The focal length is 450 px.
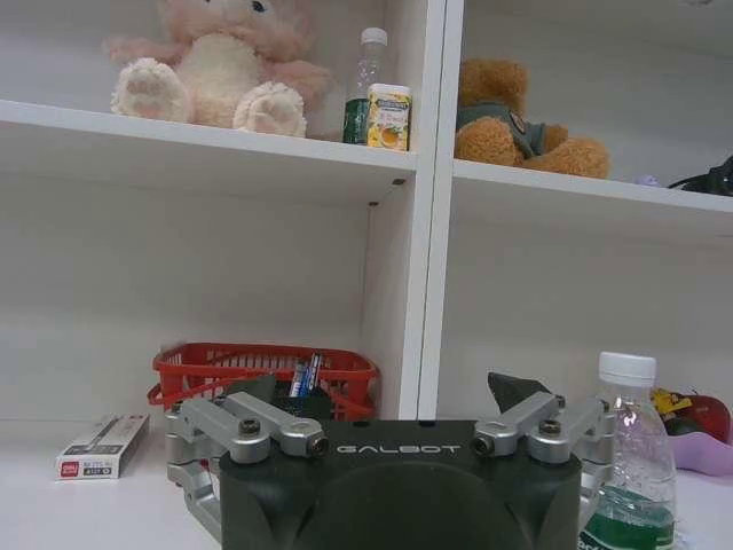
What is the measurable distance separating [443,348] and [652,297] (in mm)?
382

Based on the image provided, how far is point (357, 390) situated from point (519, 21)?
64.1 centimetres

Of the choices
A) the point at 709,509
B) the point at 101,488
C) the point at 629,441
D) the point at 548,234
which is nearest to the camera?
the point at 629,441

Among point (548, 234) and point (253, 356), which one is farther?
point (548, 234)

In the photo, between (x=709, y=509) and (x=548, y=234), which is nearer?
(x=709, y=509)

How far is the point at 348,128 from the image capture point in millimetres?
538

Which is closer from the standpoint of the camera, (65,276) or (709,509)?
(709,509)

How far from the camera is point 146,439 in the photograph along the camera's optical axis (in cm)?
56.1

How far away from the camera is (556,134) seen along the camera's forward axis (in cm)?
63.2

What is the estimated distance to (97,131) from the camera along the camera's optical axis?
393 millimetres

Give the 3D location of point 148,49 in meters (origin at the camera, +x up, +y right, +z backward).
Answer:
(0.263, -0.245, -0.513)

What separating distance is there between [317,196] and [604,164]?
1.157 ft

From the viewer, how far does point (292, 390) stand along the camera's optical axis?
449mm

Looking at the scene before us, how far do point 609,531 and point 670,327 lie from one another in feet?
2.10

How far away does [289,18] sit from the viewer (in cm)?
57.8

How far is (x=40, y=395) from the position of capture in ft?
1.96

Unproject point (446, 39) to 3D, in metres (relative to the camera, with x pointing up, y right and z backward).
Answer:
(0.242, 0.086, -0.453)

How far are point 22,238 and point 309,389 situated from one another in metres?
0.46

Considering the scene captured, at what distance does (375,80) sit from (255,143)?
0.20m

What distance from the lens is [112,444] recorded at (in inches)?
18.72

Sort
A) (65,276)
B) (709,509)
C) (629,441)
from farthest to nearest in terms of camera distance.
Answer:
(65,276) → (709,509) → (629,441)

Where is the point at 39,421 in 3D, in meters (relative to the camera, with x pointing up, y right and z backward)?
(-0.190, -0.429, -0.593)

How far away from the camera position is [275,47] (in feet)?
1.83
